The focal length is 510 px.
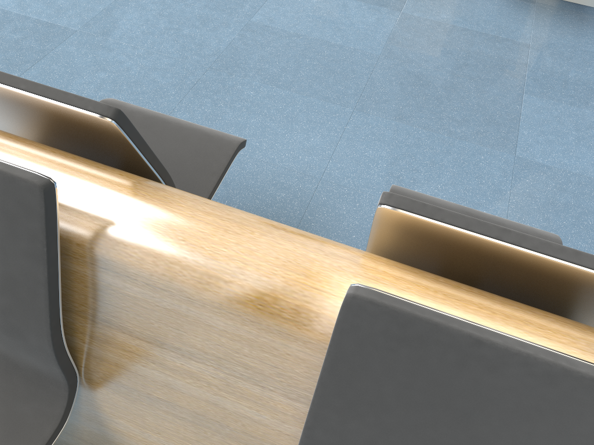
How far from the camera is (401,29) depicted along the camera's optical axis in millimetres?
2857

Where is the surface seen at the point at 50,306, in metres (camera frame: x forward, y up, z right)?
(0.88, -0.14, -0.42)

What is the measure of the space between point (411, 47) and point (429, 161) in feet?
2.90

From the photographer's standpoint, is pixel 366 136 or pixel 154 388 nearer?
pixel 154 388

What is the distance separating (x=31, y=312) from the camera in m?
0.90

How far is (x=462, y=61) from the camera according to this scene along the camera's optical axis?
2694 millimetres

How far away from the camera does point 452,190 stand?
2.09 meters

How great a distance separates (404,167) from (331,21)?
45.9 inches

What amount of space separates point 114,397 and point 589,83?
8.81ft

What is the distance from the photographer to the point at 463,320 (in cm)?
69

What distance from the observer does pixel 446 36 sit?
285 centimetres

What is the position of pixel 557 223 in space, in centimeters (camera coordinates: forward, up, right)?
(201, -1, 102)

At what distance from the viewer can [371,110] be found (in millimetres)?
2379

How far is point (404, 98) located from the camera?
2.46 meters

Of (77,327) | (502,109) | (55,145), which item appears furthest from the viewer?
(502,109)

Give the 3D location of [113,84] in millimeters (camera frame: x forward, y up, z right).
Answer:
(2365, 636, -844)

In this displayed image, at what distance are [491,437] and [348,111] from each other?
1831 millimetres

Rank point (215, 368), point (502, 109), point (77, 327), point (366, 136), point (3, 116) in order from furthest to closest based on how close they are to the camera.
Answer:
point (502, 109), point (366, 136), point (3, 116), point (77, 327), point (215, 368)

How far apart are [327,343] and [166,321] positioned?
0.29m

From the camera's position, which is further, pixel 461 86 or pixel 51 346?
pixel 461 86

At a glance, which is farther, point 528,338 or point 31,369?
point 31,369

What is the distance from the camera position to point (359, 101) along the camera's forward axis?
2.42m

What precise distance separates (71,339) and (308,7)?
2460 mm
